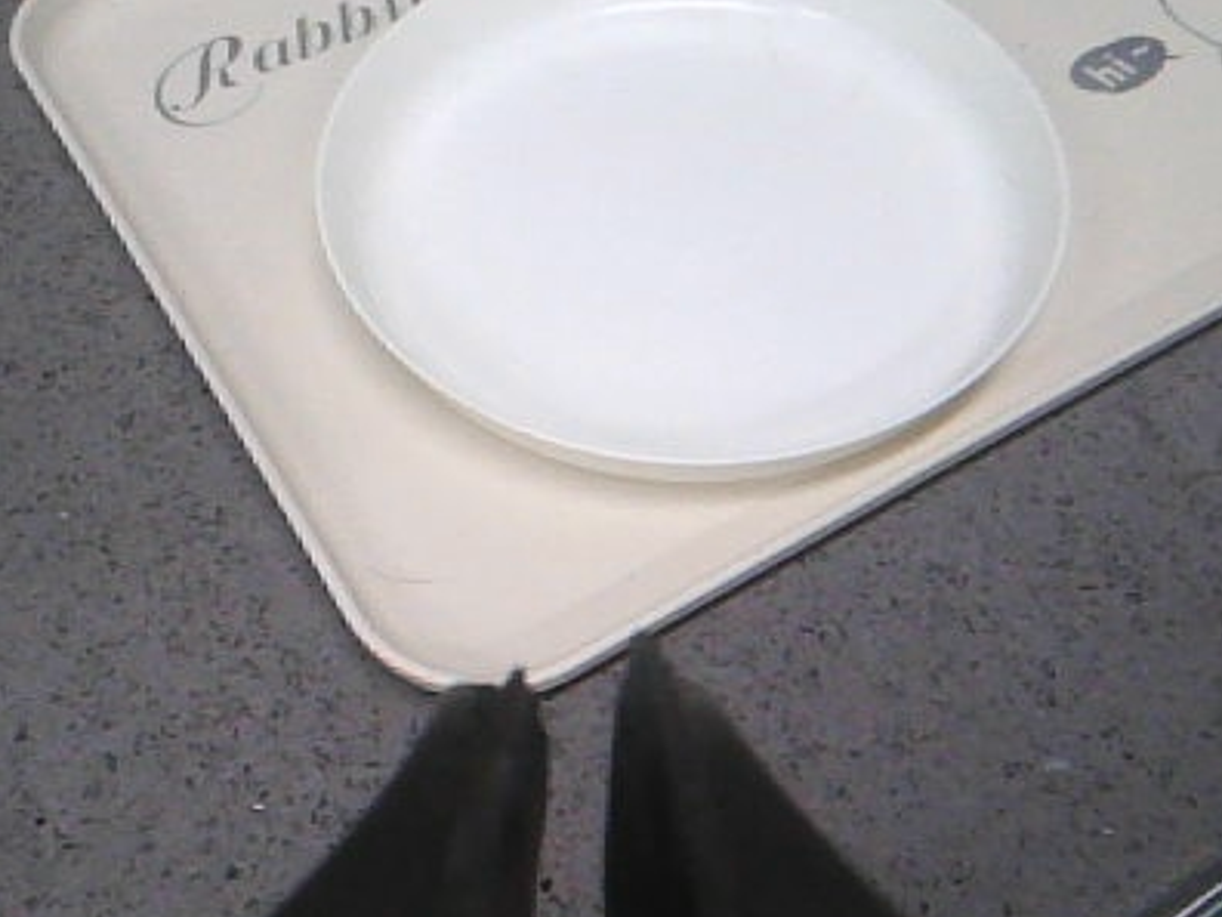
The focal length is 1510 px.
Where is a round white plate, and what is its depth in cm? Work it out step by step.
Location: (686, 202)
Endpoints: (319, 203), (1066, 203)
Size in pixels = 1066 - 319 = 747 px
Actual size ≈ 18.1 cm
Distance = focal length · actual size / size in pixels = 1510 · 18.1 / 747 = 36.6 cm
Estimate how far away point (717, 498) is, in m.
0.34
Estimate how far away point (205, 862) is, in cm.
29.3
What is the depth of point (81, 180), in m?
0.40
